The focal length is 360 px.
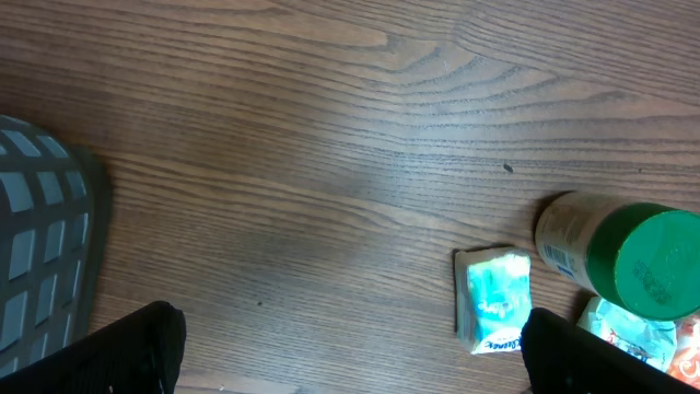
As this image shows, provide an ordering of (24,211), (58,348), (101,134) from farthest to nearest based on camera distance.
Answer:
(101,134), (58,348), (24,211)

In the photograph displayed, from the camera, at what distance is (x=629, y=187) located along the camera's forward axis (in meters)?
0.28

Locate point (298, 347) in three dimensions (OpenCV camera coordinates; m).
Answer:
(-0.043, 0.120, 0.285)

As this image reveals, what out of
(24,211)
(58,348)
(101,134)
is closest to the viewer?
(24,211)

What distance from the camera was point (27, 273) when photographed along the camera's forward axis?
173 mm

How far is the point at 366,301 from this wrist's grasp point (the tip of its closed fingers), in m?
0.19

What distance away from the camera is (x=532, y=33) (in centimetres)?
25.9

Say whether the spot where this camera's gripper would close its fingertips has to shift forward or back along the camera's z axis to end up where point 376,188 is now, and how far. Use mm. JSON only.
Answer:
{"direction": "forward", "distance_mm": 175}

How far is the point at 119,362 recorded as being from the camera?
72 millimetres

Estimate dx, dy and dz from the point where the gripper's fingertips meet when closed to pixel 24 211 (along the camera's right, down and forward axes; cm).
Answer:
(-15.1, -2.7, 6.9)

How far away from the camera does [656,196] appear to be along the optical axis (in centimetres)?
28.0

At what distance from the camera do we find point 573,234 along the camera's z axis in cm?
23.0

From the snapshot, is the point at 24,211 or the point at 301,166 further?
the point at 301,166

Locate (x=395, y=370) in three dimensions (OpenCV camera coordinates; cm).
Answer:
(3.6, 14.2, 29.2)

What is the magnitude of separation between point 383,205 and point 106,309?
0.23m

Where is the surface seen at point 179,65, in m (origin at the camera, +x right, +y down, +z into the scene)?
(-0.122, -0.095, 0.252)

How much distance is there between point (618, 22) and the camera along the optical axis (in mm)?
260

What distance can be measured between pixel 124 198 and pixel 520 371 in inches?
13.60

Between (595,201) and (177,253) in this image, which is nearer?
(595,201)

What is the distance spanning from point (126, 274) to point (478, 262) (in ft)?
0.87

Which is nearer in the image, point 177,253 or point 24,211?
point 24,211

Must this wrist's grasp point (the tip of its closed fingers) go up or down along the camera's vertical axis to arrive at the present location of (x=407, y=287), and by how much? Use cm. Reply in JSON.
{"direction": "down", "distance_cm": 3.7}

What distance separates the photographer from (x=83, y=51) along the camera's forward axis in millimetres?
248

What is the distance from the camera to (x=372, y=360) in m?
0.29

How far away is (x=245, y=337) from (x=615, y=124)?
0.33 metres

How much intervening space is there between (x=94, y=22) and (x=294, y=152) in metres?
0.17

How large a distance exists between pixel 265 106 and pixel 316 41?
2.35 inches
